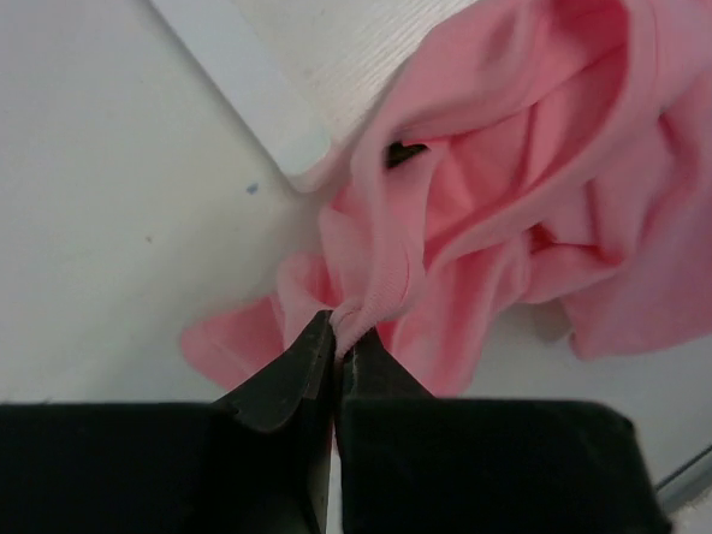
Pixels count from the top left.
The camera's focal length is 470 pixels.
Could you estimate how far the surface at (165, 37) is from the camera in inches? Answer: 9.1 inches
So how far away from us is the surface at (110, 268) in this picture in inches? Answer: 10.0 inches
Determine the distance from the surface at (130, 314) to the surface at (229, 363). In inches, please. Answer: 2.5 inches
Q: distance between the surface at (110, 268) and the surface at (411, 203) in inches? Answer: 6.8 inches
What is the depth separation between the surface at (435, 73) and the surface at (130, 314), the farther of the two in inches? Answer: 2.9 inches
What depth does the camera see the surface at (229, 363) at in inches? Answer: 10.1 inches
